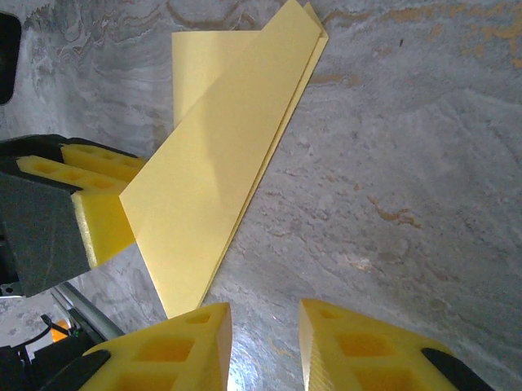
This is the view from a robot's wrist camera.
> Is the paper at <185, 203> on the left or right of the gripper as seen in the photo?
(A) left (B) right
A
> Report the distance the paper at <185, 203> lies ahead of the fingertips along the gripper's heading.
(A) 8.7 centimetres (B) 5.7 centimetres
B
